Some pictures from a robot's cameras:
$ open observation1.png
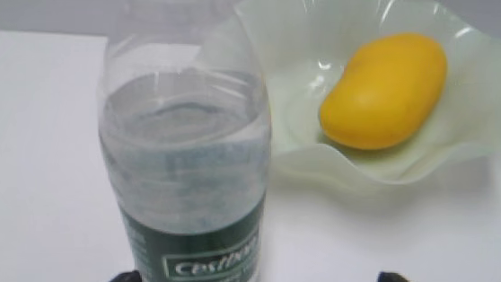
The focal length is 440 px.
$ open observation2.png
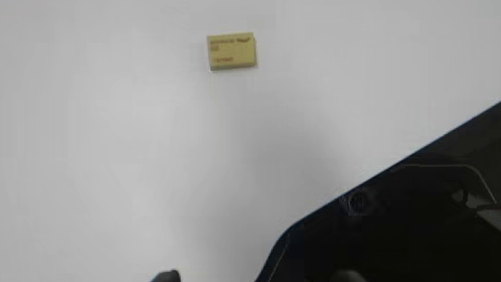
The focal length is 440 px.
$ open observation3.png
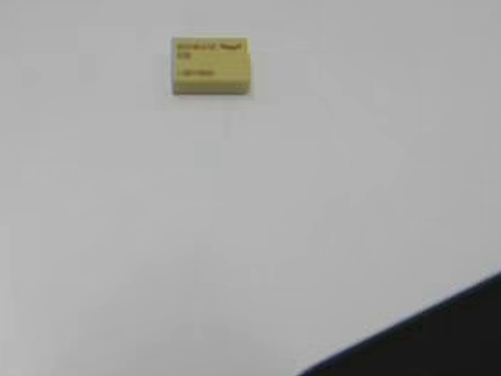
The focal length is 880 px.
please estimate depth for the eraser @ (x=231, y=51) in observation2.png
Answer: 30.0 cm
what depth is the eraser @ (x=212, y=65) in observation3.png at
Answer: 35.6 cm
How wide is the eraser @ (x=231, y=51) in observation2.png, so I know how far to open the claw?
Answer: 2.3 cm
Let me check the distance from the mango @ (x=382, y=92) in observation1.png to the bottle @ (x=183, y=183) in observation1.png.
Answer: 17.2 cm
